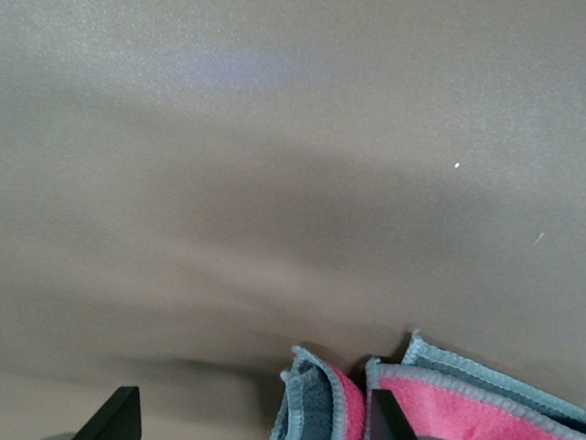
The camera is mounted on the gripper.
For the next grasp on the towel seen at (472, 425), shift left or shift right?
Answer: right
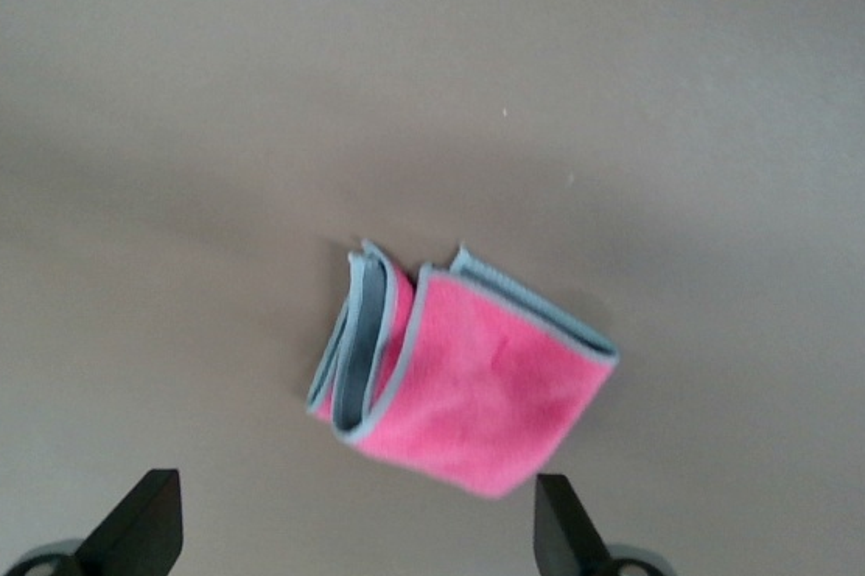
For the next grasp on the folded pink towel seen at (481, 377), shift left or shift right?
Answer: right
